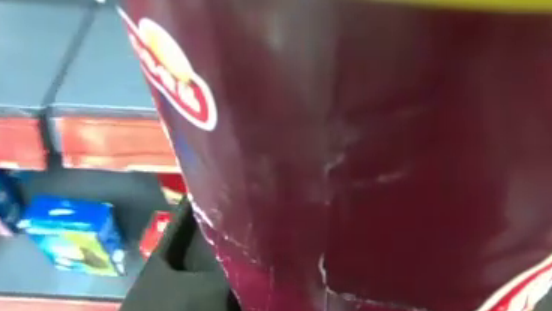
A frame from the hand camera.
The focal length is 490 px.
<question>How far off is pixel (x=68, y=274) from whoever took this picture? [cm] Round it.</question>
<answer>72</answer>
<question>Find the depth of pixel (x=60, y=27). [cm] Round it.</question>
<answer>45</answer>
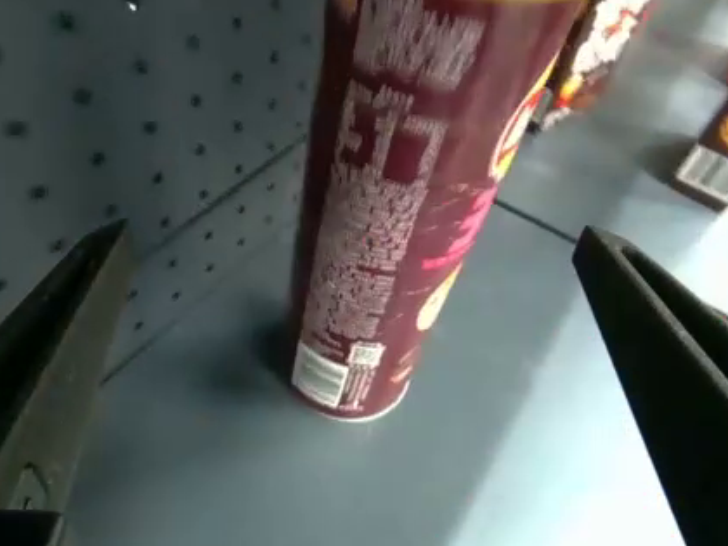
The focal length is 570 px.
<question>How far off is the can at pixel (x=406, y=198) from whoever took this picture? [cm] Round it.</question>
<answer>17</answer>
<question>Find the depth of pixel (x=597, y=18). [cm] Round it.</question>
<answer>37</answer>
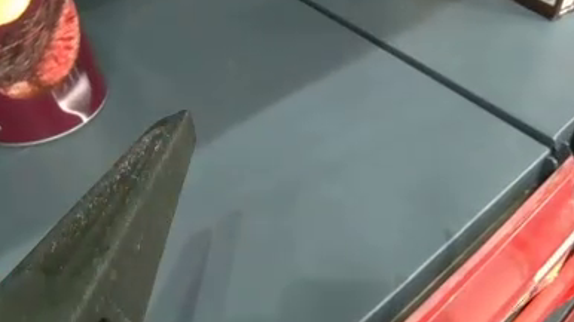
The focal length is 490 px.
<question>How far off is pixel (x=240, y=109) from whoever took this picture? [cm] Round it.</question>
<answer>26</answer>
<question>Find the depth of the grey shelf board at pixel (x=314, y=152). [cm] Round it.</question>
<answer>23</answer>
